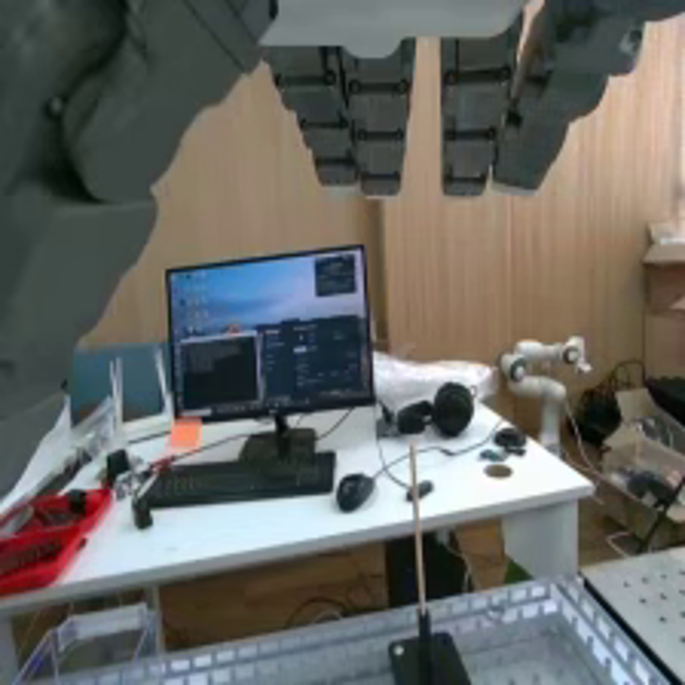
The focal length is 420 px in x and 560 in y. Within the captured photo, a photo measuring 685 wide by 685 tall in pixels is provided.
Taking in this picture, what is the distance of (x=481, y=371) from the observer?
1.271 m

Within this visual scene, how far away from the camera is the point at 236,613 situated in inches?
71.03

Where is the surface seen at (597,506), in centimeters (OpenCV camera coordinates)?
(135.0, 66.9, 223.9)

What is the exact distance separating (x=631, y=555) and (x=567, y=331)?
4.221 ft

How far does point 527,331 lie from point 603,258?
0.688m

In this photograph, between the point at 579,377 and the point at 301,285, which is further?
the point at 579,377

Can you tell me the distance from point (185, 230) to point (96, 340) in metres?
0.776

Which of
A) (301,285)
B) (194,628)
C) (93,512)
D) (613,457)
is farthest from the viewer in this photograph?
(613,457)

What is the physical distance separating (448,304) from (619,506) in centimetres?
124.2

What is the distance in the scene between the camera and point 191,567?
0.741 m

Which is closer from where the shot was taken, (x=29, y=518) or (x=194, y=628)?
(x=29, y=518)

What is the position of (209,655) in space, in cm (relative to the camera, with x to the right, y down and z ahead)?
(-15.3, 26.4, 46.2)

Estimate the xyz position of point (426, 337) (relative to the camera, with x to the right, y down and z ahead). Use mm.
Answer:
(511, -16, 2703)

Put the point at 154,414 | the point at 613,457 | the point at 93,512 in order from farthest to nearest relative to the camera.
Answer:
1. the point at 154,414
2. the point at 613,457
3. the point at 93,512

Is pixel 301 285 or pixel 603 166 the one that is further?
pixel 603 166

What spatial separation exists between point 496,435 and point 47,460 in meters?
1.246

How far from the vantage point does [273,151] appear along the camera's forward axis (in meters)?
2.703

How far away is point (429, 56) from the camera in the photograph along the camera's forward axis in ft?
8.410

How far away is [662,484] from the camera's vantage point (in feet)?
6.123

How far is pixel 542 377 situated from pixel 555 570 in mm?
1934

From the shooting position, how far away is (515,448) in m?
1.002

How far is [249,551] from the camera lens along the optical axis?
755mm

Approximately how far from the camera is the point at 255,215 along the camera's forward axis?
107.31 inches
